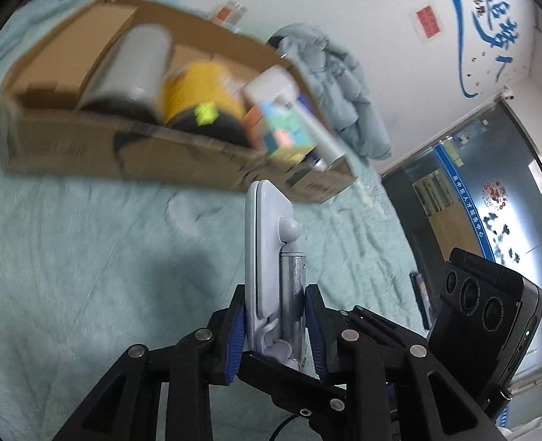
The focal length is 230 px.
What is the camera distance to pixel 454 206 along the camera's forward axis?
2043 millimetres

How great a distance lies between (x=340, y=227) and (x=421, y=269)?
264.3 cm

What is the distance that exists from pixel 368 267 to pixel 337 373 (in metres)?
0.447

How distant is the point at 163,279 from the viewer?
202 millimetres

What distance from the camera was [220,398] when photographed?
178mm

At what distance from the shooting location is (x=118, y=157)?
0.178 metres

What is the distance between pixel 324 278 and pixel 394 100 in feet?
5.716

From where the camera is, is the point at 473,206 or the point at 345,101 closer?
the point at 345,101

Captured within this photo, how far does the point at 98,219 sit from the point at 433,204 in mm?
2982

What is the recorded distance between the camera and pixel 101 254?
0.555ft

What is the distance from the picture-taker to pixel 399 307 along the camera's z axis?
47.5 cm

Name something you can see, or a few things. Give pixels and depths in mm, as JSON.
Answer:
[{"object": "folded phone stand", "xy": [267, 271], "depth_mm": 107}, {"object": "cardboard box", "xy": [129, 151], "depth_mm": 177}, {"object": "pale green bedspread", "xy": [92, 252], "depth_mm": 163}]

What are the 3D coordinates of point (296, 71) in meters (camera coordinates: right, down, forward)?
(0.065, -0.396, 0.514)

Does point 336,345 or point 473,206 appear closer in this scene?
point 336,345

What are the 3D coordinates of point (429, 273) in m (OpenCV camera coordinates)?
(1.936, 0.627, 2.273)

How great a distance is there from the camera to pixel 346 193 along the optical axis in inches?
20.91

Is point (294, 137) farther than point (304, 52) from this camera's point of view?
No

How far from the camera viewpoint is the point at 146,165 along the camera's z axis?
203 mm
